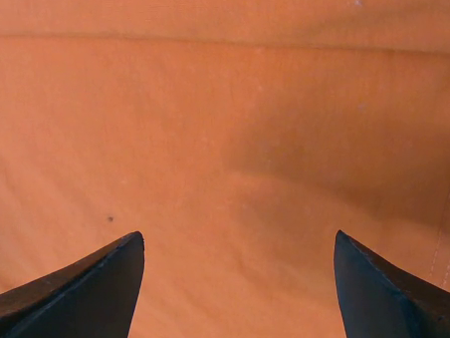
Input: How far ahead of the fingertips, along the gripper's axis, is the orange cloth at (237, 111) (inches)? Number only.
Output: 2.3
